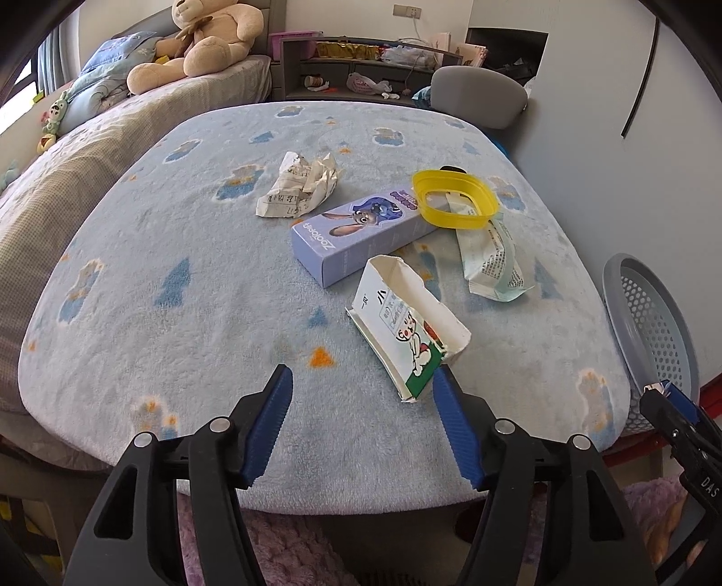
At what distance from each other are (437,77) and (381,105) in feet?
1.305

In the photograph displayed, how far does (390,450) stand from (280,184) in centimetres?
23.3

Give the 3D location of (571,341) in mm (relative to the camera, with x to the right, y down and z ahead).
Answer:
(188, 30, 198)

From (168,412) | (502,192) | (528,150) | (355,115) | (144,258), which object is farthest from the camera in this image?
(528,150)

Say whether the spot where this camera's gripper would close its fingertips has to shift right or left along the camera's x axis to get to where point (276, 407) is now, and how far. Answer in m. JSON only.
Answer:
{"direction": "left", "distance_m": 0.032}

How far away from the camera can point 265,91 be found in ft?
3.534

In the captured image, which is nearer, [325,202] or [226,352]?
[226,352]

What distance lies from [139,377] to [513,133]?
1.233 metres

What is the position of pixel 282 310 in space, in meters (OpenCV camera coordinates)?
(-0.056, 0.002, 0.190)

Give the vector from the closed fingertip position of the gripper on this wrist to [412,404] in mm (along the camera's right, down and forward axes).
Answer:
(31, 24, 31)

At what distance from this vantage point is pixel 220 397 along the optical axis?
5.91 inches

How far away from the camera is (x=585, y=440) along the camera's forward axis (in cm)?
6.0

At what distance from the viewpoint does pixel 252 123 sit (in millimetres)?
397

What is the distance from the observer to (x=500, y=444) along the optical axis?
67mm

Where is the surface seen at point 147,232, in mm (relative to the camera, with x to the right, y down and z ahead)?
(-233, -82, 226)

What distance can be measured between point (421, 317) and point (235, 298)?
0.136 metres

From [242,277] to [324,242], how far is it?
0.240ft

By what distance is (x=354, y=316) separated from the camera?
0.176m

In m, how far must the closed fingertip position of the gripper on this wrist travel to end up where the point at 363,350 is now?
0.050

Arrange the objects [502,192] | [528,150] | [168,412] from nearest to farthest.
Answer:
[168,412], [502,192], [528,150]

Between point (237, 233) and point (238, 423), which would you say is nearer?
point (238, 423)

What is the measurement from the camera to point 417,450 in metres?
0.145

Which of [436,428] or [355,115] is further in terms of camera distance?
[355,115]

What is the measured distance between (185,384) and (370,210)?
18.6 cm

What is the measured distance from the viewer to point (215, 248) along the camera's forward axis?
218 mm

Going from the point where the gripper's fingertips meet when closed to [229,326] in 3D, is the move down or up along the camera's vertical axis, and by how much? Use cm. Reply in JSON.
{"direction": "up", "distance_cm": 2.2}

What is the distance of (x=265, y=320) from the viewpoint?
7.24 inches
